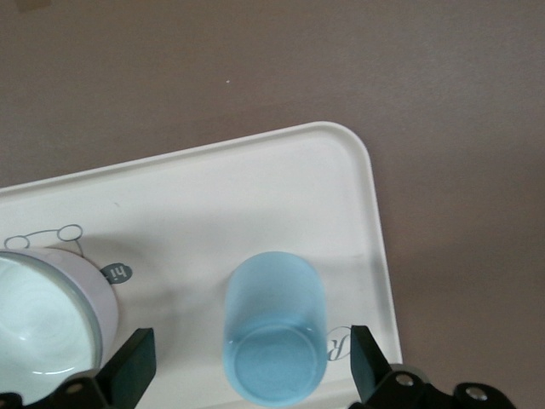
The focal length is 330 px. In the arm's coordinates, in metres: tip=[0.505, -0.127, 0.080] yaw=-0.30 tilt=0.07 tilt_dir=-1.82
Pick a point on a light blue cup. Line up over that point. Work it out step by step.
Light blue cup: pixel (275, 354)
Where the gripper would land: (254, 333)
Gap right in the image ~ 0.010 m
Gap up in the image ~ -0.009 m
Image right, in the arm's axes = (cos(yaw), sin(yaw)) = (cos(-0.30), sin(-0.30)) = (0.955, -0.296)
Image up, in the arm's axes = (-sin(yaw), cos(yaw)) = (0.296, 0.955)
Move = gap right * image right + gap up * image up = 0.010 * (0.955, -0.296) + (-0.009) * (0.296, 0.955) = (0.007, -0.012) m
Target = tip + move = (0.505, -0.127) + (0.007, -0.012) = (0.512, -0.139) m
Length of the move = sqrt(0.007**2 + (-0.012)**2) = 0.014 m
Lined up before the move (within 0.02 m)? 0.014 < 0.02, so yes
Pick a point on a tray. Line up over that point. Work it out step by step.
Tray: pixel (169, 221)
Where the gripper would land: (254, 333)
Gap right in the image ~ -0.068 m
Gap up in the image ~ 0.040 m
Image right, in the arm's axes = (cos(yaw), sin(yaw)) = (cos(-0.30), sin(-0.30)) = (0.955, -0.296)
Image up, in the arm's axes = (-sin(yaw), cos(yaw)) = (0.296, 0.955)
Move = gap right * image right + gap up * image up = -0.068 * (0.955, -0.296) + 0.040 * (0.296, 0.955) = (-0.053, 0.058) m
Target = tip + move = (0.505, -0.127) + (-0.053, 0.058) = (0.452, -0.069) m
Length of the move = sqrt((-0.053)**2 + 0.058**2) = 0.079 m
Lined up before the move (within 0.02 m)? 0.079 >= 0.02, so no
